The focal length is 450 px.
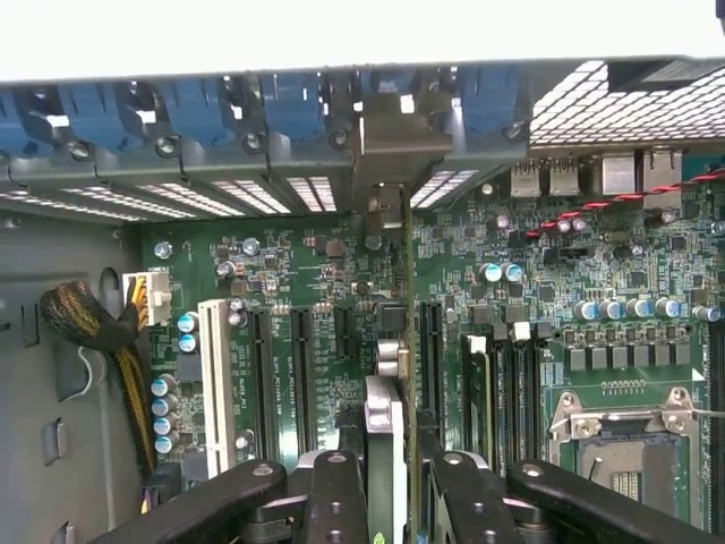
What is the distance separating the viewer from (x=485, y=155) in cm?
10.7

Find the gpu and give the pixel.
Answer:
(385, 414)

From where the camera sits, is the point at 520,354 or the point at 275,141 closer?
the point at 275,141

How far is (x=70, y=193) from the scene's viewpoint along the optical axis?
123 mm

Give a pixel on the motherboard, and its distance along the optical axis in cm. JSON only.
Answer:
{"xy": [305, 295], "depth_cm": 21.5}

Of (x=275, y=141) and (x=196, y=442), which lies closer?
(x=275, y=141)

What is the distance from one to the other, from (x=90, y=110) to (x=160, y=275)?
12.3cm

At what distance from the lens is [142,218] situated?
0.621ft

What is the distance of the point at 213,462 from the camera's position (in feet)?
0.668

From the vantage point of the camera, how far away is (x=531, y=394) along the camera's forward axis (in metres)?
0.216

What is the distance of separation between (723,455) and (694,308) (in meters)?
0.074

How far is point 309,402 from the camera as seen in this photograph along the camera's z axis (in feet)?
0.706

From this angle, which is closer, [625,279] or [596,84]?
[596,84]

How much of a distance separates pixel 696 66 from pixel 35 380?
0.195m

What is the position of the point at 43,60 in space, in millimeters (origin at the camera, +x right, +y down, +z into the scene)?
(-45, -31, 63)

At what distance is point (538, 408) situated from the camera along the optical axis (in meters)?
0.217

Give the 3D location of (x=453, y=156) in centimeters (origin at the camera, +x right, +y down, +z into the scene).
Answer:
(2.2, -2.9, 10.7)

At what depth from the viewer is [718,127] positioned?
16.2 centimetres

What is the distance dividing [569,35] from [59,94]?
9.5cm
